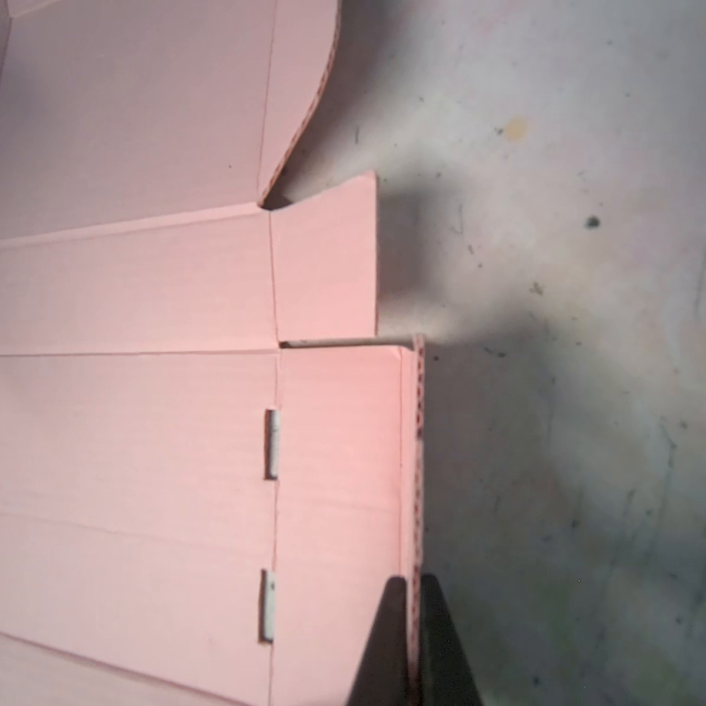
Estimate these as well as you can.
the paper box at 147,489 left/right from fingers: left 0.083 metres
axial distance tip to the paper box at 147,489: 0.039 metres
